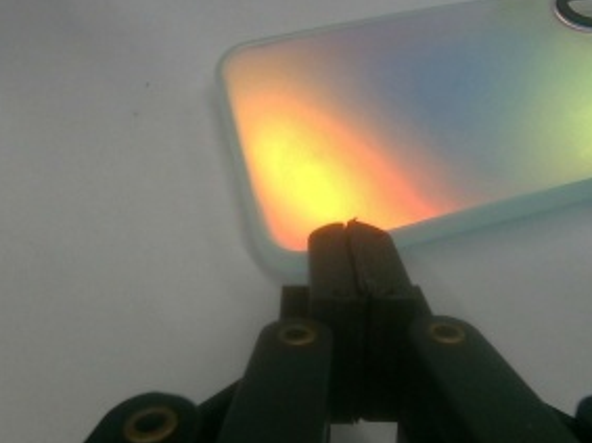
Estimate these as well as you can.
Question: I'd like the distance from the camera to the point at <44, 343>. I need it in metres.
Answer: 0.108 metres

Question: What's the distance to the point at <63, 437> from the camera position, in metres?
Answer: 0.098 metres

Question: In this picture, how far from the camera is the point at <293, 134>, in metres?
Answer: 0.111 metres

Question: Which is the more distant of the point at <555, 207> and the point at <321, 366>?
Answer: the point at <555, 207>

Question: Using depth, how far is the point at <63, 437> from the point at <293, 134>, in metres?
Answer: 0.085 metres

